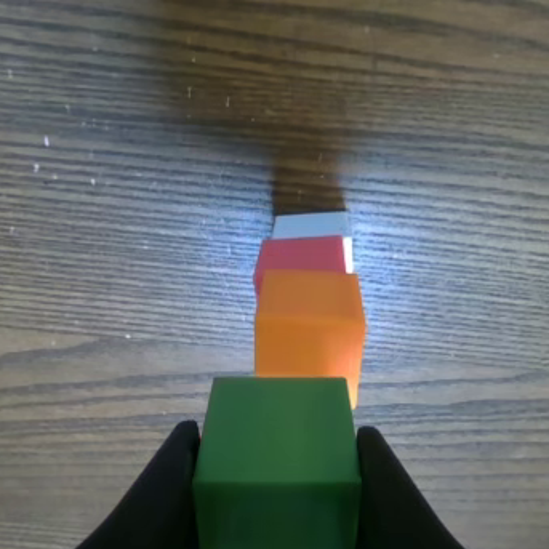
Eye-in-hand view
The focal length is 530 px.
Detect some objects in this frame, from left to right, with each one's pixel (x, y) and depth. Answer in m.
1. red cube: [304, 253]; 0.152 m
2. orange cube: [308, 324]; 0.122 m

